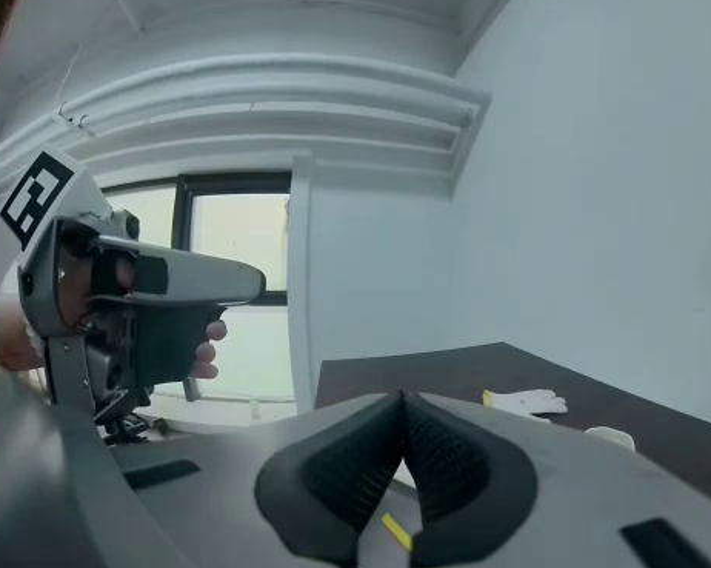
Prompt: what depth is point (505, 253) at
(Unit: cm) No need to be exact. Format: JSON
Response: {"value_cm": 98}

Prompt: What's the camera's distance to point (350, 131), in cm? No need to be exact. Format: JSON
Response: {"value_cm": 147}

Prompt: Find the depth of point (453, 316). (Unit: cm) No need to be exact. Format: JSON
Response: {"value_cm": 153}

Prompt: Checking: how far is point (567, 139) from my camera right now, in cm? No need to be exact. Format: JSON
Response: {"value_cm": 55}

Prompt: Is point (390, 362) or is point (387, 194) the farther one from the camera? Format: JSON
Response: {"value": "point (387, 194)"}

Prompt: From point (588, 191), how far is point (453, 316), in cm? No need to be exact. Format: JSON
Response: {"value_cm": 116}

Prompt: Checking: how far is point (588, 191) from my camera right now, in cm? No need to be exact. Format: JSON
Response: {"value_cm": 51}

